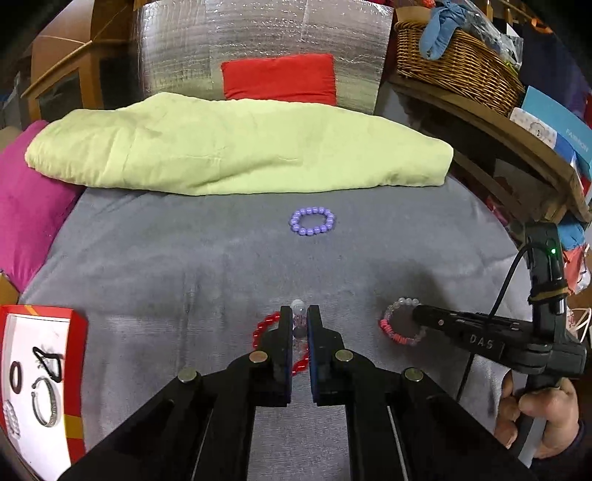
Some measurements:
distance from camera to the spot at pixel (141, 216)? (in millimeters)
289 mm
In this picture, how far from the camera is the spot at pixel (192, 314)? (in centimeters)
20.3 cm
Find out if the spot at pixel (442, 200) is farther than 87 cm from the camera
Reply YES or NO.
NO
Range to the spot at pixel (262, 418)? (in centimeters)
14.5 cm
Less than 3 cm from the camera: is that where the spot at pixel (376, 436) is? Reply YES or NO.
NO
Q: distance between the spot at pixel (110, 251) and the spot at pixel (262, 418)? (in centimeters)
28.4 cm
